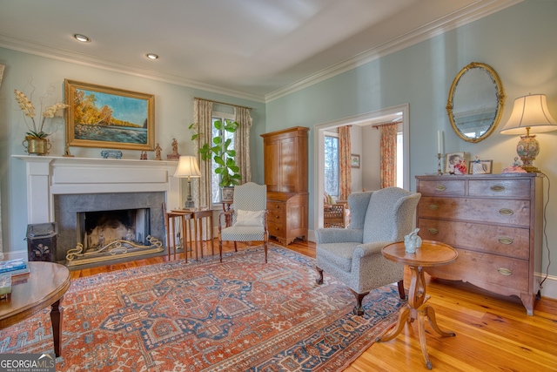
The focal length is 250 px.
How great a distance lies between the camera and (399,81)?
11.3 feet

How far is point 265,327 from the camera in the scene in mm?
2008

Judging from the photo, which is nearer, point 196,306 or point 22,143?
point 196,306

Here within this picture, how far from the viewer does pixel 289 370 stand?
1552 mm

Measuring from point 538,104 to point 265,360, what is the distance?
9.98ft

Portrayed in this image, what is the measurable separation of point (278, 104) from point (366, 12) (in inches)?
114

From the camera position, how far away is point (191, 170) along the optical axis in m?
3.85

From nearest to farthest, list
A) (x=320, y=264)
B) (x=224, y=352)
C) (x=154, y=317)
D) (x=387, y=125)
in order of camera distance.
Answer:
1. (x=224, y=352)
2. (x=154, y=317)
3. (x=320, y=264)
4. (x=387, y=125)

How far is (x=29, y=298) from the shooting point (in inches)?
55.1

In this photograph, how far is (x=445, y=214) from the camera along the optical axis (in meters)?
2.69

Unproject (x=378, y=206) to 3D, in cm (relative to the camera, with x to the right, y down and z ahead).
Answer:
(104, 22, 266)

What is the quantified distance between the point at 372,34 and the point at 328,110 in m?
1.36

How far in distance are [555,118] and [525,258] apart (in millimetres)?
1323

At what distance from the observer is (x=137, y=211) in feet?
14.6

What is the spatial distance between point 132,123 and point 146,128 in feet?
0.72

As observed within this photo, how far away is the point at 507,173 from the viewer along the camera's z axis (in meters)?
2.26

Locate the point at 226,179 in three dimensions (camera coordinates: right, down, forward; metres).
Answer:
(-1.01, -0.14, 4.98)

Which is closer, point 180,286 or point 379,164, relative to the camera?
point 180,286

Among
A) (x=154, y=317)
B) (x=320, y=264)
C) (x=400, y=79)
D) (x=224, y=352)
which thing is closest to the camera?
(x=224, y=352)

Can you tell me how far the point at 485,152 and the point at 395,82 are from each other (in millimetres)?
1442

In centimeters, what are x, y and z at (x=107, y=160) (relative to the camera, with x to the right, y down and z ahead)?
(-260, -38, 387)

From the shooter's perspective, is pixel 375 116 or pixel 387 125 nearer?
pixel 375 116

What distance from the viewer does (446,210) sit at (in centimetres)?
268
